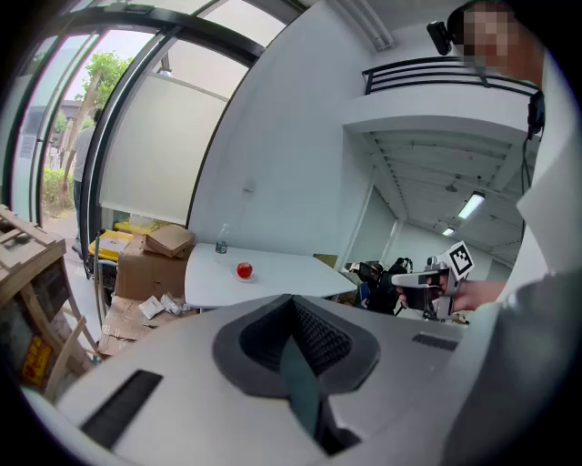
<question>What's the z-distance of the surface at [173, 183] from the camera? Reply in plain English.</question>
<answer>I'd estimate 0.8 metres.</answer>
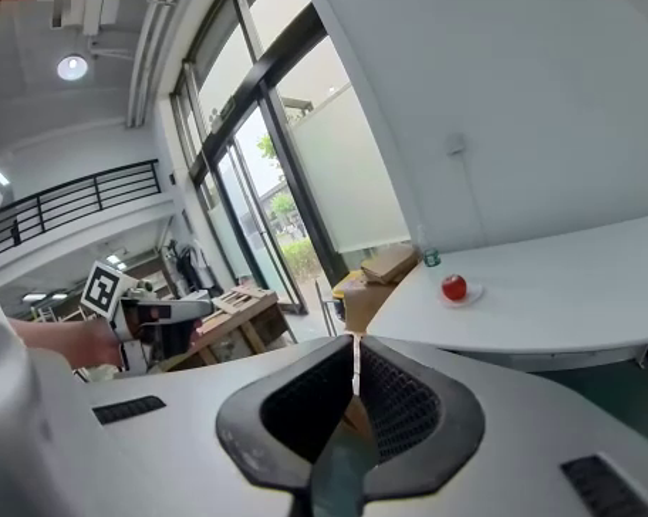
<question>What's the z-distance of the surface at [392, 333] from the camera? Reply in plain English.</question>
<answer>I'd estimate 0.6 metres.</answer>
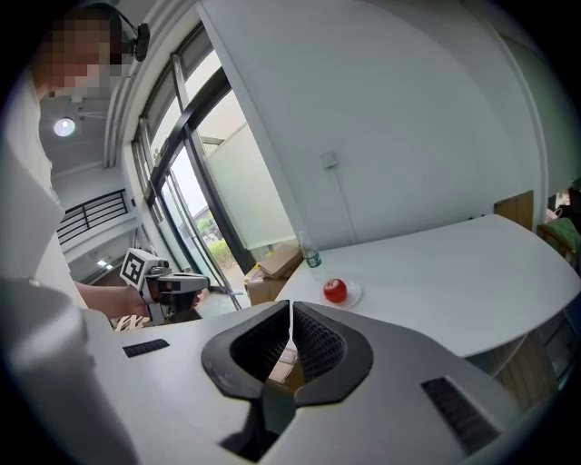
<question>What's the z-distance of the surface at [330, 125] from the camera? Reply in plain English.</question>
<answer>I'd estimate 0.6 metres.</answer>
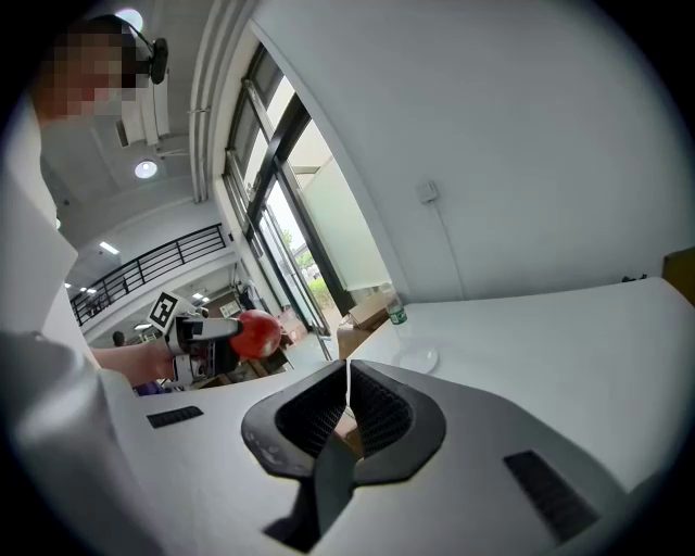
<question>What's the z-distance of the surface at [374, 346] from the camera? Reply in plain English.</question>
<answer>I'd estimate 0.6 metres.</answer>
